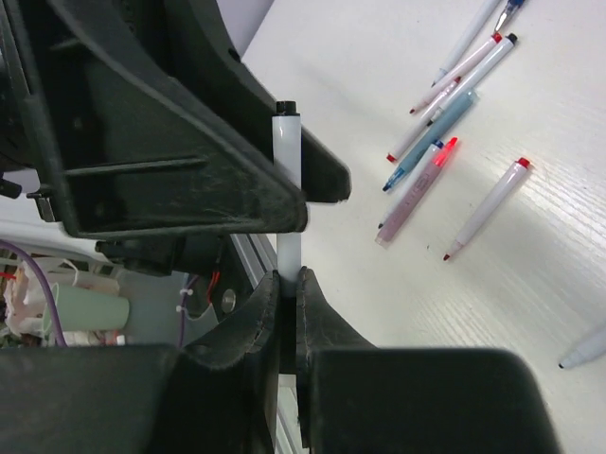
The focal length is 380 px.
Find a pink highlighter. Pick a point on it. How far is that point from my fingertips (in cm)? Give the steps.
Where the fingertips would meet: at (291, 278), depth ≈ 14.9 cm
Pink highlighter: at (411, 199), depth ≈ 31.0 cm
Ahead = object depth - fingertip depth = 31.0 - 14.9 = 16.1 cm
Right of the fingertips ≈ 9.3 cm
Down from the fingertips ≈ -4.5 cm
Distance = sqrt(ahead^2 + right^2 + down^2) = sqrt(16.1^2 + 9.3^2 + (-4.5)^2) = 19.1 cm
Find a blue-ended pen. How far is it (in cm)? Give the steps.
Pixel: (464, 101)
Opposite edges: (382, 189), (474, 91)
Apparent size = sqrt((474 - 382)^2 + (189 - 91)^2) = 134 px
Physical size ≈ 10.6 cm
Distance from the camera = focal length * physical size / apparent size = 380 * 10.6 / 134 = 30.1 cm
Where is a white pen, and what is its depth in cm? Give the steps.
Pixel: (518, 169)
Opposite edges: (445, 260), (526, 159)
Apparent size = sqrt((526 - 445)^2 + (260 - 159)^2) = 129 px
Physical size ≈ 8.8 cm
Distance from the camera = focal length * physical size / apparent size = 380 * 8.8 / 129 = 25.9 cm
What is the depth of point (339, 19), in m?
0.46
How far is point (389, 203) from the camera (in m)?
0.33
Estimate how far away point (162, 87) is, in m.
0.12
